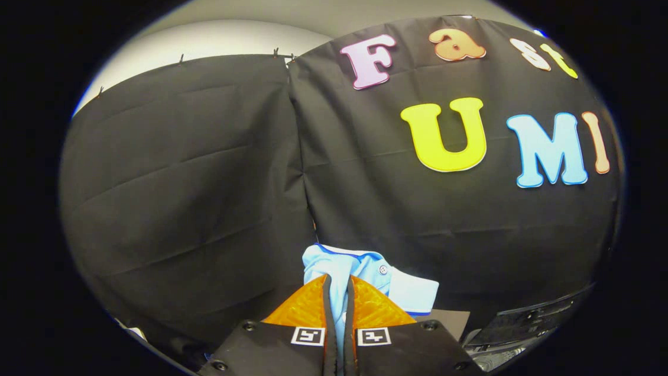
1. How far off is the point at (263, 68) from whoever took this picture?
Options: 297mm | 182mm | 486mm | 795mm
795mm
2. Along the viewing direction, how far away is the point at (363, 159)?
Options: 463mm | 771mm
771mm
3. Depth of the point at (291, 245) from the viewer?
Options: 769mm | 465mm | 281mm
769mm
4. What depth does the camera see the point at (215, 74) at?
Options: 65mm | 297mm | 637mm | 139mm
637mm
